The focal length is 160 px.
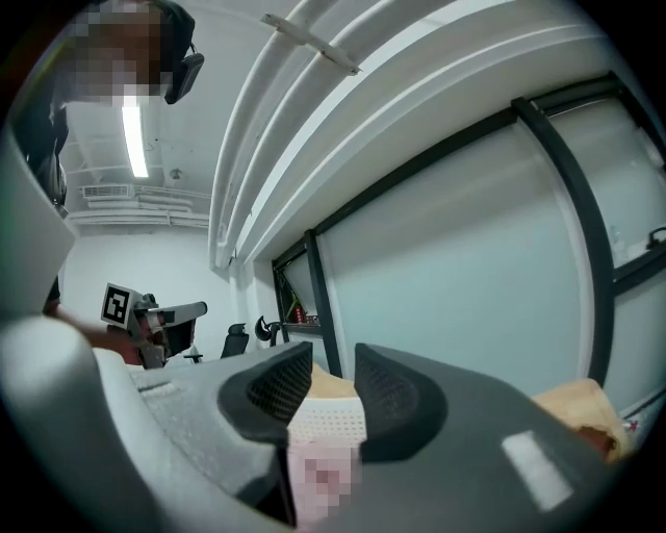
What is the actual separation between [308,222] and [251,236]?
88.5 centimetres

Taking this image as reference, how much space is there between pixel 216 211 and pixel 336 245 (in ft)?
3.481

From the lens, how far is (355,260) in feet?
3.818

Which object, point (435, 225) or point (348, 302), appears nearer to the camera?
point (435, 225)

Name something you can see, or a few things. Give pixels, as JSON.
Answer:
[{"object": "basket wall", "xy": [329, 415]}]

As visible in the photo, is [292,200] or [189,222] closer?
[292,200]

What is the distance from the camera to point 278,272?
2.065 metres

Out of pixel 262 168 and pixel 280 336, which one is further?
pixel 280 336

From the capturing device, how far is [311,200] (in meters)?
0.982

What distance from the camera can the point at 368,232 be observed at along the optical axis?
1.068 m

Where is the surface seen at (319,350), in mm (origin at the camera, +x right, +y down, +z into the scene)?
(-137, 863, 1504)

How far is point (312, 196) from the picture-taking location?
942mm

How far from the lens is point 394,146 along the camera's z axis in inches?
24.94

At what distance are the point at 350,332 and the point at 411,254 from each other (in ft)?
2.537

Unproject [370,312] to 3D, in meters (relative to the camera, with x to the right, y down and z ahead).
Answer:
(0.266, 0.326, 1.068)

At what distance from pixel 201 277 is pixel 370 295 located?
281.2cm

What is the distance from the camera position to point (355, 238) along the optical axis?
1158 mm

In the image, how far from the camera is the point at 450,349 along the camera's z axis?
0.677m
